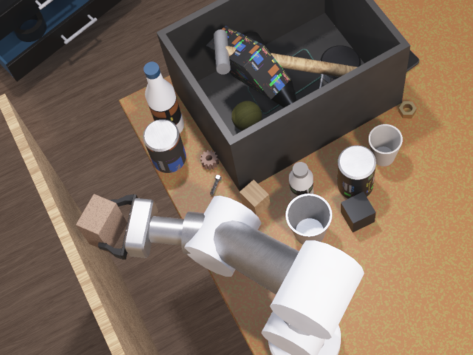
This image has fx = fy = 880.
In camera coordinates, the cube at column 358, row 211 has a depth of 5.7 feet.
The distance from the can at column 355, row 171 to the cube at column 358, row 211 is 0.3 feet.
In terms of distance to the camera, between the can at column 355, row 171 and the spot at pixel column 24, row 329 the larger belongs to the spot at pixel column 24, row 329.
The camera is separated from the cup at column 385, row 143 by 6.0 feet.
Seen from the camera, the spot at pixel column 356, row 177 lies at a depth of 5.6 feet.
